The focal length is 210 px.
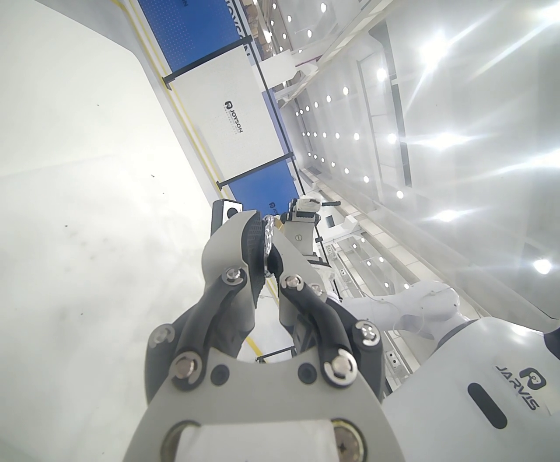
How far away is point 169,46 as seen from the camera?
213.3 cm

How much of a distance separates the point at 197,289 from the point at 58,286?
9.89 inches

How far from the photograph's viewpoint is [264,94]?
242.7 centimetres

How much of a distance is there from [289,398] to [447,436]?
44.6cm

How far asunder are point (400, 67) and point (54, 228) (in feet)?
18.43

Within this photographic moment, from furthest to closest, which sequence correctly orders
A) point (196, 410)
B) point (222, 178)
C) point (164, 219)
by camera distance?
point (222, 178)
point (164, 219)
point (196, 410)

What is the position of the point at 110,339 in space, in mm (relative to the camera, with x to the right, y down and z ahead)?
(-168, 114, 209)

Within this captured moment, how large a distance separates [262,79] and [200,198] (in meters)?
2.39

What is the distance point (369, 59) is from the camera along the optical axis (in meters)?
4.43

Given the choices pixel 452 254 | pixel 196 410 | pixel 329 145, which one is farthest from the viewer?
pixel 329 145

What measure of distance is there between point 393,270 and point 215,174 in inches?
212.65

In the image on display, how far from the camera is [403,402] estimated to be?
1.237 feet

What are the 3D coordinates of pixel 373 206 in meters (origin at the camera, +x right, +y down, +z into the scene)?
(3.063, -0.729, 6.238)

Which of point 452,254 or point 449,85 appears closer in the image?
point 449,85

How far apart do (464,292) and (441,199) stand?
212.2cm

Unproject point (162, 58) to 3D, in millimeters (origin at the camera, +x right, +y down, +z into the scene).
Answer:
(-1212, -1903, 2185)

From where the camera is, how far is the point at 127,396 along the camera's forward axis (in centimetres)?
20.4

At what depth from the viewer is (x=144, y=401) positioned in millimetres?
221

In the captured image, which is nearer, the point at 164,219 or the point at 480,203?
the point at 164,219

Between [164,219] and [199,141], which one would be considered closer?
[164,219]

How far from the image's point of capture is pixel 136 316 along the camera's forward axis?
251mm

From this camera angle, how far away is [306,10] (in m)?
4.91

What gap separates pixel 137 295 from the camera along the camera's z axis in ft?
0.86
